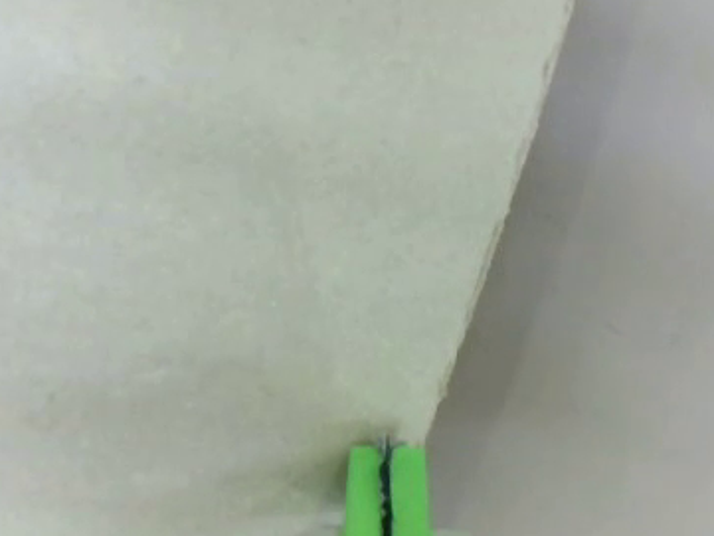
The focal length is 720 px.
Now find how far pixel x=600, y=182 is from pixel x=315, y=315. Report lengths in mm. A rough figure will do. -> My estimate is 100 millimetres.
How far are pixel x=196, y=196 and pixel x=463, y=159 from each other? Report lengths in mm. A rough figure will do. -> It comes to 43 millimetres.
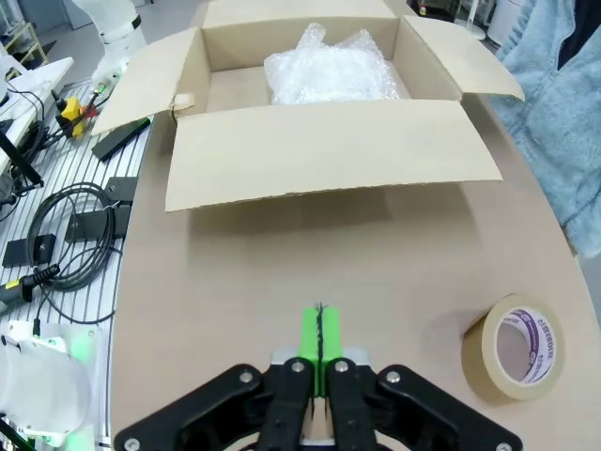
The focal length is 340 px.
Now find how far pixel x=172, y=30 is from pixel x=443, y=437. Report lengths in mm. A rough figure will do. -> My estimate is 3331 millimetres.
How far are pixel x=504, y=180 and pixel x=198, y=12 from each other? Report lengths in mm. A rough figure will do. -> It comes to 849 millimetres.
